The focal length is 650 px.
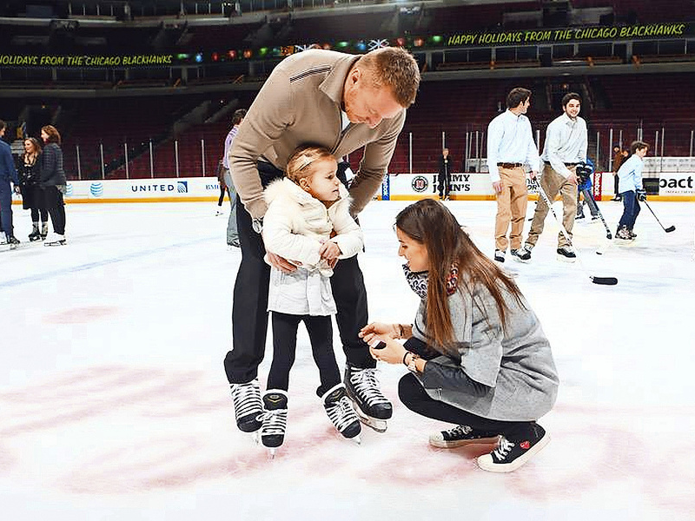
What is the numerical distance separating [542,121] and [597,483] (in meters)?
17.4

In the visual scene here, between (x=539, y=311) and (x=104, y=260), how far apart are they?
12.8 feet

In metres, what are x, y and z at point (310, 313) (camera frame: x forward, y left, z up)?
(1.79, 0.10, -0.15)

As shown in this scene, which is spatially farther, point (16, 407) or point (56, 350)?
point (56, 350)

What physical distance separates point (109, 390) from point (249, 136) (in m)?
1.14

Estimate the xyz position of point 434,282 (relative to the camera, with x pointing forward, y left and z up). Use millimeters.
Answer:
(1557, -210, -53)

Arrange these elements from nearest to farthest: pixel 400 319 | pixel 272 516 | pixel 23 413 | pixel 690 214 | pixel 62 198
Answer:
pixel 272 516
pixel 23 413
pixel 400 319
pixel 62 198
pixel 690 214

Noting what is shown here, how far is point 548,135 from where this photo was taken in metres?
5.32

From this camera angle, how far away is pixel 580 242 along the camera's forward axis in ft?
21.2

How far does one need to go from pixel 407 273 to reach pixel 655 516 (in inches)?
31.1

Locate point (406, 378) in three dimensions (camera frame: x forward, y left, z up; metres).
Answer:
(1.76, -0.16, -0.32)

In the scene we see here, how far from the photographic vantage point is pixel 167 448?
71.5 inches

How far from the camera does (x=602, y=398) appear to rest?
2.15 m

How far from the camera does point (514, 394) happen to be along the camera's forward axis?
159 cm

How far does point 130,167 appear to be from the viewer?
19.0 metres

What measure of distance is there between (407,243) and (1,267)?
191 inches

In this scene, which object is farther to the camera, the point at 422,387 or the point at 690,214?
the point at 690,214

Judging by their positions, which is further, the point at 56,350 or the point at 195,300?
the point at 195,300

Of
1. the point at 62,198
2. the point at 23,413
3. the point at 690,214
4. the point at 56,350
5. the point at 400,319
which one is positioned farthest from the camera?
the point at 690,214

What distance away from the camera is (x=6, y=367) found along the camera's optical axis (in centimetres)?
260

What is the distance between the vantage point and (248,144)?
1735 millimetres

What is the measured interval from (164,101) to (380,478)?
24119 mm

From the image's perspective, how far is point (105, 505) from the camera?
149cm
